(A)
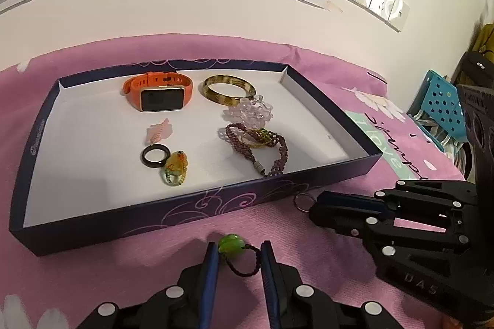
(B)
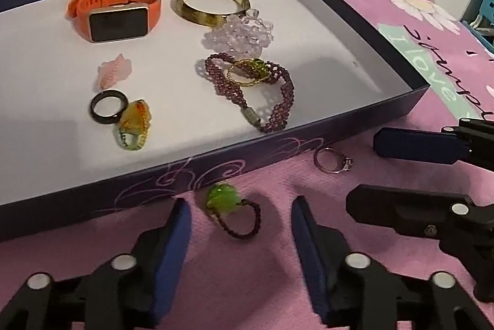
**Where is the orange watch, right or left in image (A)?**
Left.

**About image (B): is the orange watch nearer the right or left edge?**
Left.

